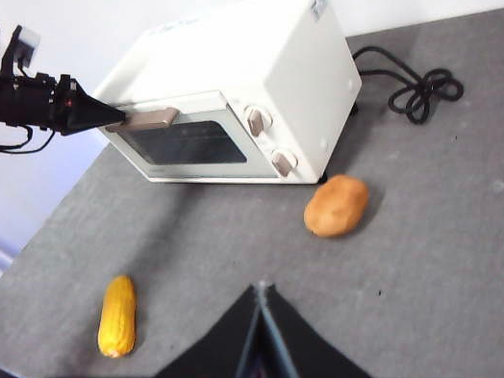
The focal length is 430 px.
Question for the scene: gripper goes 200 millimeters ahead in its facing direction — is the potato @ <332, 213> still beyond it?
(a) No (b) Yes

(b) Yes

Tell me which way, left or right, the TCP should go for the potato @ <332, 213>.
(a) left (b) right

(b) right

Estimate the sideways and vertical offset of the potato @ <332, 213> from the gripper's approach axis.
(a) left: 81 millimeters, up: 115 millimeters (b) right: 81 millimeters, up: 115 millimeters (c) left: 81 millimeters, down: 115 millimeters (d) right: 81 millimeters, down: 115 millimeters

(d) right: 81 millimeters, down: 115 millimeters

